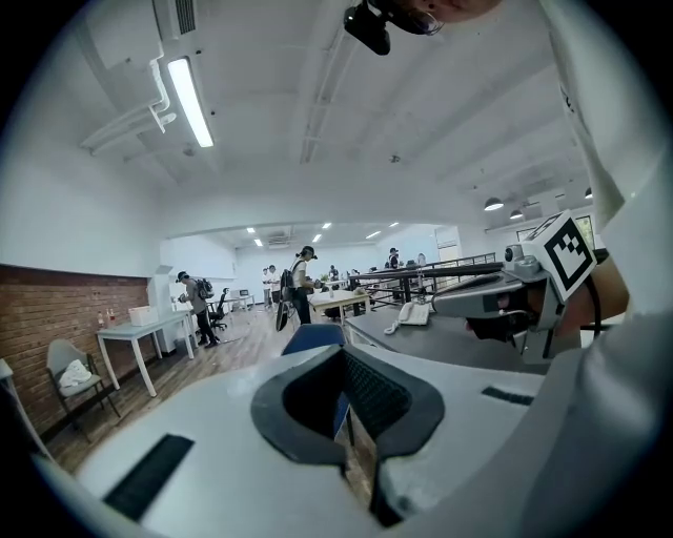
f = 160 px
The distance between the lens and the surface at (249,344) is 2.61 m.
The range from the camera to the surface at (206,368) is 1.65 m.
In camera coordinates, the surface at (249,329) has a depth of 3.53 m.
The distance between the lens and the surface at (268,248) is 5.81 m.
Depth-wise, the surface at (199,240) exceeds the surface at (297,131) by 1.64 m.
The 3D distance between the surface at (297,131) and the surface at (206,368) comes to 3.90 m.
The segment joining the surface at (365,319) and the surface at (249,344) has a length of 2.63 m.
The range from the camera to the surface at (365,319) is 1.08 m.
